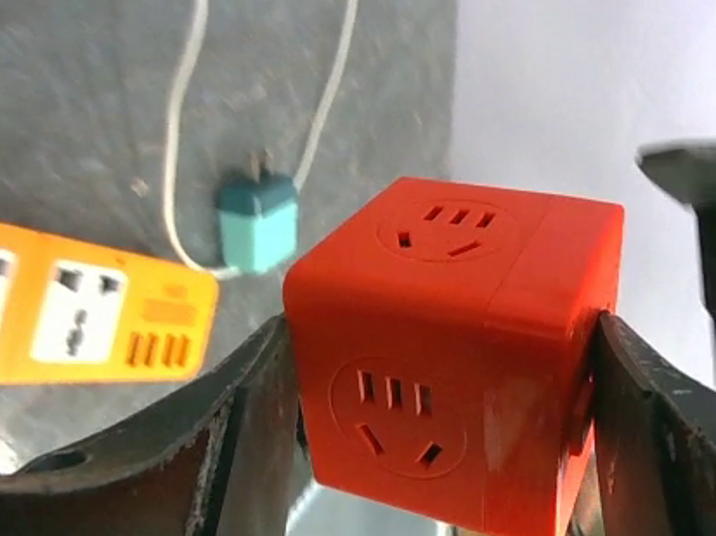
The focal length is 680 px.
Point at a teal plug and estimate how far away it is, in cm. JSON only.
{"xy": [259, 210], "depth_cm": 34.8}
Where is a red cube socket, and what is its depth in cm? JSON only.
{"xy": [442, 314], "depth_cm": 11.9}
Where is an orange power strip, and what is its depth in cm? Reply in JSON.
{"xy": [0, 306], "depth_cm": 20.5}
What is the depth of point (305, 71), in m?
0.420
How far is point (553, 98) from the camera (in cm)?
74.2
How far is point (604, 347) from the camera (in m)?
0.128
